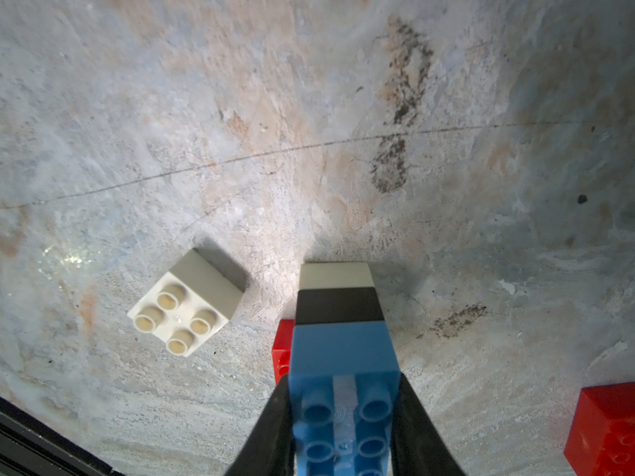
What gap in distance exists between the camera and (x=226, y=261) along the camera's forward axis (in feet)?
0.429

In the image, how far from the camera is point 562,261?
0.120 metres

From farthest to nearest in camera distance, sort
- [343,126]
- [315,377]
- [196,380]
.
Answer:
[196,380] > [343,126] > [315,377]

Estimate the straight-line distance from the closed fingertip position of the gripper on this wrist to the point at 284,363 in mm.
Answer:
37

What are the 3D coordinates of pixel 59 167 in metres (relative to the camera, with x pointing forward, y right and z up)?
(0.117, -0.104, 0.027)

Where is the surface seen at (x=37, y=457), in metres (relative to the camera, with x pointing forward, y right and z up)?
(0.198, -0.187, -0.138)

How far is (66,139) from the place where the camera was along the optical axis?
11.2 cm

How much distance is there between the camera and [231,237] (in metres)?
0.125

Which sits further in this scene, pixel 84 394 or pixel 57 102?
pixel 84 394

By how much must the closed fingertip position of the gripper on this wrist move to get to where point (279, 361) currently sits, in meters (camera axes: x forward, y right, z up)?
(0.031, -0.026, -0.004)

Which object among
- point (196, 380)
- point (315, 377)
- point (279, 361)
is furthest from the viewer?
point (196, 380)

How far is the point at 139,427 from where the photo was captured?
185mm

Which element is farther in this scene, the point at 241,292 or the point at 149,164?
the point at 241,292

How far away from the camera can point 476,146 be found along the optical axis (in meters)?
0.103

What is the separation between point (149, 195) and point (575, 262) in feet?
0.650

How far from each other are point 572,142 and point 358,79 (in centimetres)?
9.0

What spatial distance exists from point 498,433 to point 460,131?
7.36 inches

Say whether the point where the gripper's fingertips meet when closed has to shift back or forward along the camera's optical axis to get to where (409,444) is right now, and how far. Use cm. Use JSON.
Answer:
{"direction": "back", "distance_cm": 2.9}

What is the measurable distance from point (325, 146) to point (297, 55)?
0.031 metres

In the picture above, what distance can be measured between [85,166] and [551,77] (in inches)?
7.26

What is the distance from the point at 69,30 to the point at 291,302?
12.6 cm

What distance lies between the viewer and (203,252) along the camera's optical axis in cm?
12.9

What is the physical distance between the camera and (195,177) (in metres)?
0.115

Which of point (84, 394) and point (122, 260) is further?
point (84, 394)

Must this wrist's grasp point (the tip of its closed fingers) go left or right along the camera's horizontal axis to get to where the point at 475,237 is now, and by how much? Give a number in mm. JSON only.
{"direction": "right", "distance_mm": 65}

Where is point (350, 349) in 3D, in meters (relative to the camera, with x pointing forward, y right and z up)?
(0.083, 0.011, -0.032)

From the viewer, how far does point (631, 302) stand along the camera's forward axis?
0.126m
